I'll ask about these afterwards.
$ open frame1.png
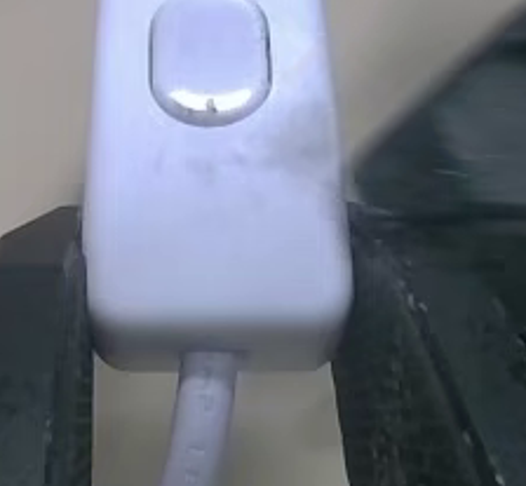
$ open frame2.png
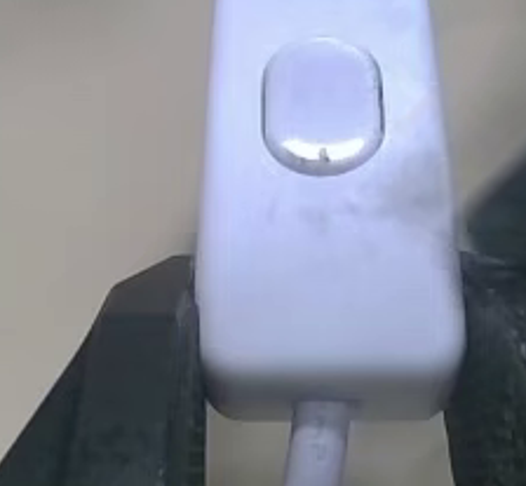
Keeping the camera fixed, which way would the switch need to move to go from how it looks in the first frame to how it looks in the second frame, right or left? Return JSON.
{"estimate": "right"}
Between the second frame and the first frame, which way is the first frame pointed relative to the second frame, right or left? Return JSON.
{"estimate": "right"}
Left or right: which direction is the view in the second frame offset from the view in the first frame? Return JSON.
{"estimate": "left"}
